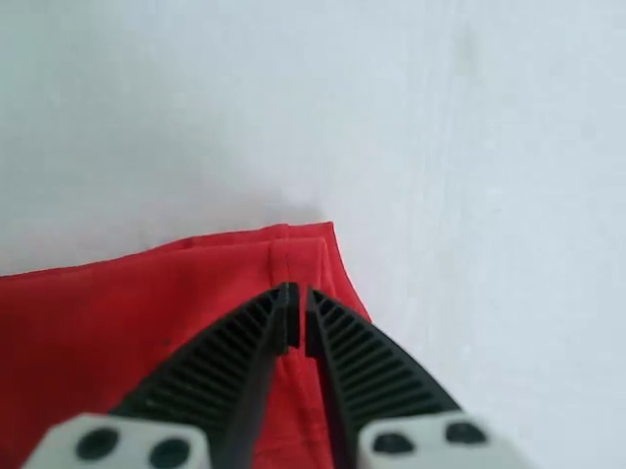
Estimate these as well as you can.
(1) how far between the spot at (282, 204) and the spot at (78, 227)
Answer in centimeters.
Solution: 8.5 centimeters
(2) how far between the spot at (432, 188) and the spot at (224, 366)
Answer in centimeters.
Solution: 12.0 centimeters
(3) how far between the spot at (480, 319) and the spot at (413, 310)
Answer in centimeters.
Solution: 2.9 centimeters
(4) If I'm looking through this camera, how far away is the spot at (413, 310)? Answer in centimeters.
Solution: 18.9 centimeters
(5) Could you estimate how far the spot at (282, 204) is from the camera? Answer in centimeters.
Solution: 18.4 centimeters
(6) Can you tell how far the spot at (78, 227) is from the camera? Answer in centimeters.
Solution: 18.7 centimeters
(7) Estimate the distance from the camera to the spot at (432, 188). Answer in centimeters.
Solution: 18.2 centimeters
(8) Report the depth value at the spot at (480, 319). Answer in centimeters.
Solution: 18.9 centimeters
